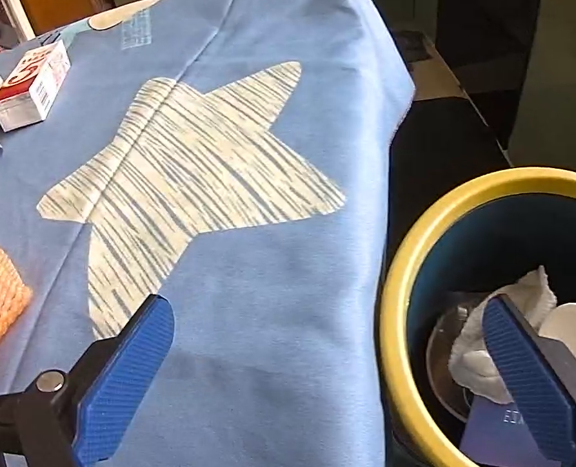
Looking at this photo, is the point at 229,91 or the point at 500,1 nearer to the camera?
the point at 229,91

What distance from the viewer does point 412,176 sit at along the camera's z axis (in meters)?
1.088

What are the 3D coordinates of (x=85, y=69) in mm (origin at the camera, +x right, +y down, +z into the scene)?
(-226, -171, 366)

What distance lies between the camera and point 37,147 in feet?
0.973

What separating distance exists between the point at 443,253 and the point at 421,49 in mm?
1518

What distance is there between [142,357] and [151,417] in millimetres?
78

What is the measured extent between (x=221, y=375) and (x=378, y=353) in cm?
8.8

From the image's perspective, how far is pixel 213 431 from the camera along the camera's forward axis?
0.486 ft

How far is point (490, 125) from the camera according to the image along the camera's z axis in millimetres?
1061

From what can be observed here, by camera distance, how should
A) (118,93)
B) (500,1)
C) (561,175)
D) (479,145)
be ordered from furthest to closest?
(479,145) > (500,1) > (118,93) > (561,175)

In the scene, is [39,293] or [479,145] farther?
[479,145]

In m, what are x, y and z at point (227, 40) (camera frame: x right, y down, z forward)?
(-0.059, -0.175, 0.332)

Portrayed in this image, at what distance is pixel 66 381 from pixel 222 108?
232 mm

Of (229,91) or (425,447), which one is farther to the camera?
(229,91)

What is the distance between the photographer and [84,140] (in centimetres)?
28.5

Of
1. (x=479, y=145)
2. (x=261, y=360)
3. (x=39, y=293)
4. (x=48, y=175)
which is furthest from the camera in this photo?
(x=479, y=145)

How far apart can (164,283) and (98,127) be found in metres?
0.173

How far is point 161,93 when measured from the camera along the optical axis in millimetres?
297

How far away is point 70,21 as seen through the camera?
1090mm

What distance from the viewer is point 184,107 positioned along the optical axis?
28.0 centimetres

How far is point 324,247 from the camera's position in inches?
7.50

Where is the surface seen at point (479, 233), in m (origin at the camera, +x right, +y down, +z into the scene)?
(0.141, 0.002, 0.270)

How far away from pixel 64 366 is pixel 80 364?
0.394 ft
